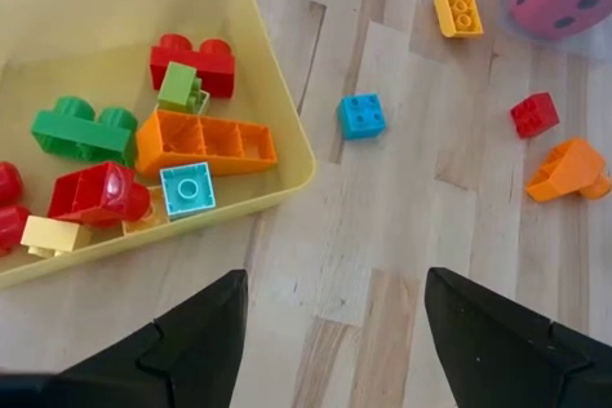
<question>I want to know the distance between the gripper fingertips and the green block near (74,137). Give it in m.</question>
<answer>approximately 0.257 m</answer>
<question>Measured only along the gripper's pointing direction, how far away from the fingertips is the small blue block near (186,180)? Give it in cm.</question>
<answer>approximately 18.1 cm</answer>
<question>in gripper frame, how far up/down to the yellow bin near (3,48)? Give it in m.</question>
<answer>0.065 m up</answer>
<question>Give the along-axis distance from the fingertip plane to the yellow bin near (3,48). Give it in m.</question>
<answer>approximately 0.246 m</answer>
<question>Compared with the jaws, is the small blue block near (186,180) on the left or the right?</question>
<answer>left</answer>
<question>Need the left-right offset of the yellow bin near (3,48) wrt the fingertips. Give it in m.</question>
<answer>0.243 m to the left</answer>
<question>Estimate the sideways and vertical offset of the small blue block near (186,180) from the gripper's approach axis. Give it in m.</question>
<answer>0.091 m to the left, then 0.022 m down</answer>
